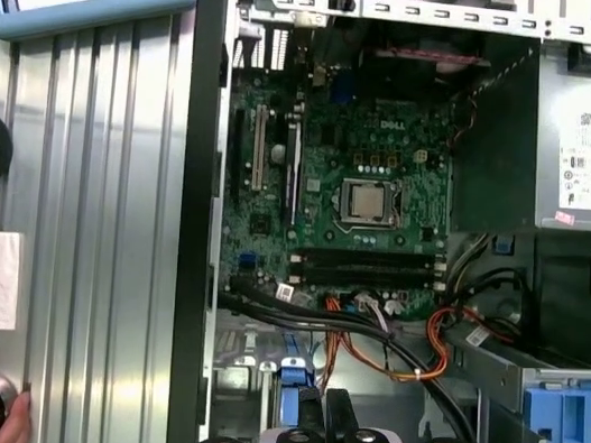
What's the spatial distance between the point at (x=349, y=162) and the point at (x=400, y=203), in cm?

That's roughly 7 cm.

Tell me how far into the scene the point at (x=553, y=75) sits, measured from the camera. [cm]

About 34 cm.

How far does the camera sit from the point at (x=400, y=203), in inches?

The depth is 18 in.

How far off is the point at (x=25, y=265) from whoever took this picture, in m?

Close to 0.45 m.

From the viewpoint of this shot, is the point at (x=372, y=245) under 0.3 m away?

Nope

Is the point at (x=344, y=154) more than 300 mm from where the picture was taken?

Yep

